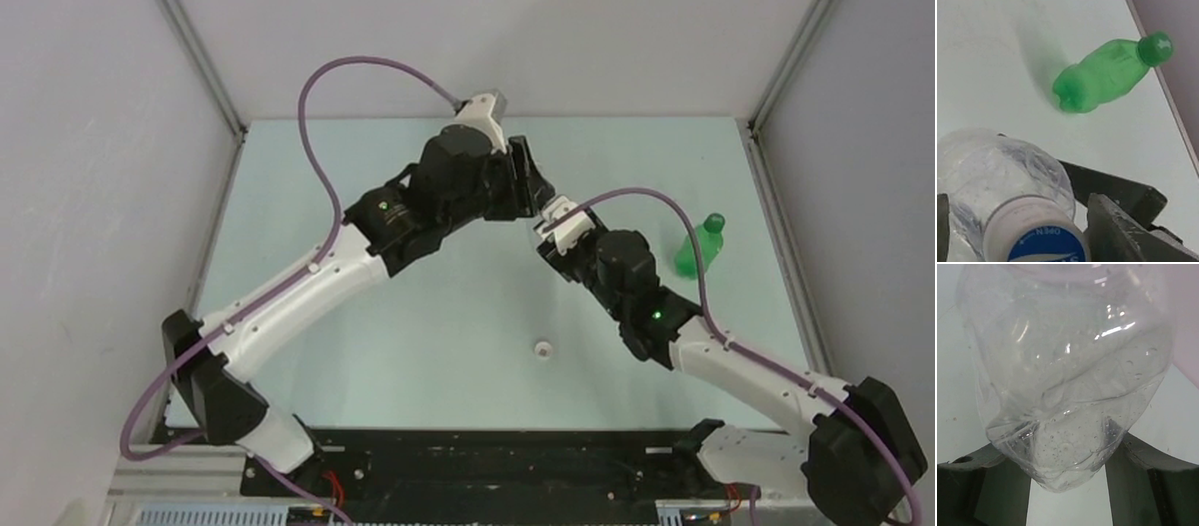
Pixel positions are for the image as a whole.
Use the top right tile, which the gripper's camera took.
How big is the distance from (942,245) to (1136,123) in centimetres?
53.9

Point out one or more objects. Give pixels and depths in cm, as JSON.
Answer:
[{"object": "cap", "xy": [1042, 261], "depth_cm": 13.8}]

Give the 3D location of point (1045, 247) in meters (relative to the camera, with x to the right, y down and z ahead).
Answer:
(-0.007, 0.035, 0.137)

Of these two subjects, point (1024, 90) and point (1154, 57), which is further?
point (1024, 90)

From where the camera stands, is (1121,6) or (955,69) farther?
(1121,6)

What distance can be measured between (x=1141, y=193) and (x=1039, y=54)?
40.0 cm

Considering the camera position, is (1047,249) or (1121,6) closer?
(1047,249)

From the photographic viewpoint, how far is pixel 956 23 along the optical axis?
51.9 cm

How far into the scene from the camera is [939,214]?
12.9 centimetres

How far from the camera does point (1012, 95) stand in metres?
0.539

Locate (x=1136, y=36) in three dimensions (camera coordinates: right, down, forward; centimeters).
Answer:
(9.9, -13.8, 69.7)

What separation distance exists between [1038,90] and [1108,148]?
12.3 cm

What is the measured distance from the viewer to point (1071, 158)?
0.567 meters

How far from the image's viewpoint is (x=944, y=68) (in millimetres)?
495

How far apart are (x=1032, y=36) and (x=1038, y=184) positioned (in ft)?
1.409

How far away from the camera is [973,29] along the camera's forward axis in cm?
53.0

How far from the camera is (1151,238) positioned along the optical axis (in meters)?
0.108

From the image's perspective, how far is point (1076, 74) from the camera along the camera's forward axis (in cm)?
53.6
